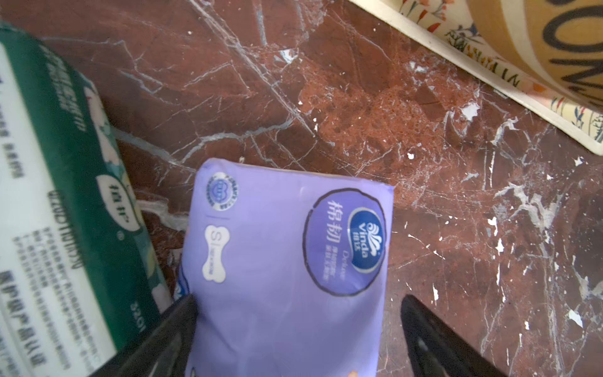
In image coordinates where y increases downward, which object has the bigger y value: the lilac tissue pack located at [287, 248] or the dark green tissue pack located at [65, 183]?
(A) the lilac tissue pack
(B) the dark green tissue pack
A
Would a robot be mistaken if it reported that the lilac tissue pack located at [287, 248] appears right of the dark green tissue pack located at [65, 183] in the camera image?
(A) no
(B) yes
A
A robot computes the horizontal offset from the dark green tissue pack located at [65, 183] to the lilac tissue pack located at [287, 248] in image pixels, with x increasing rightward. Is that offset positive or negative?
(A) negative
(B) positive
B
